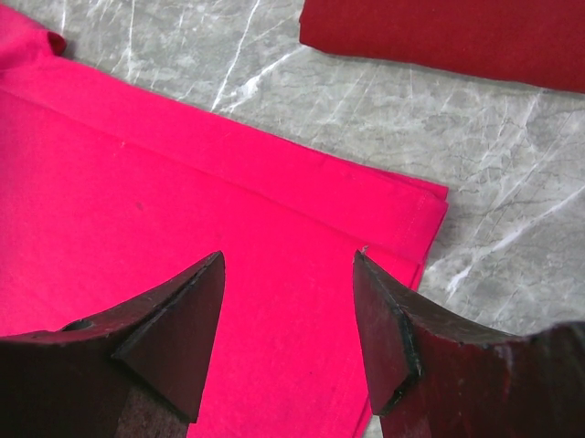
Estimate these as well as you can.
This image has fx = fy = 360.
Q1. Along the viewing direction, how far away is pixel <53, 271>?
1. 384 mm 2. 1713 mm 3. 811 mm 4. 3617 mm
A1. 1.

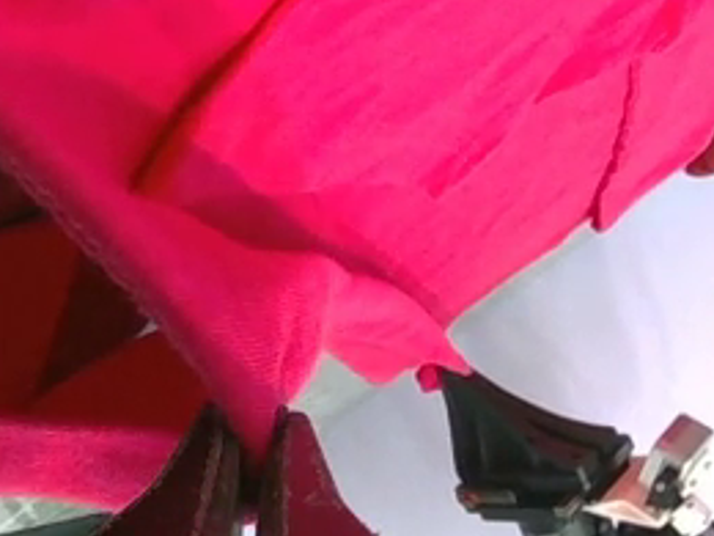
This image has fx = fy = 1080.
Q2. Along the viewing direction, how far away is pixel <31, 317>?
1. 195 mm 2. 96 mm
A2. 1.

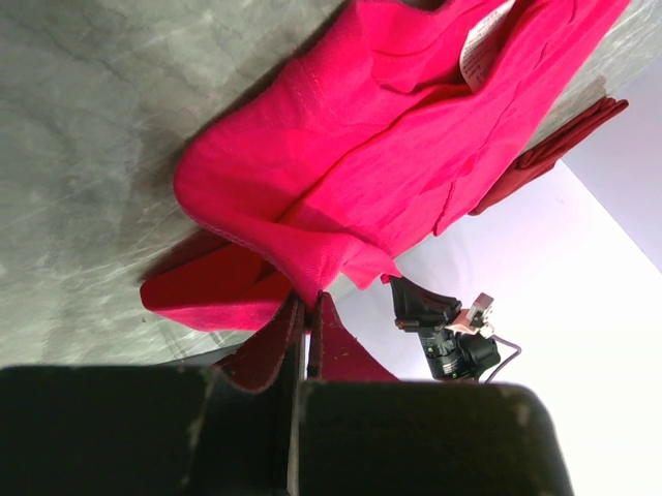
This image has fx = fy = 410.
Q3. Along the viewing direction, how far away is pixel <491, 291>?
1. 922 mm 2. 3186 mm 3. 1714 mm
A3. 1.

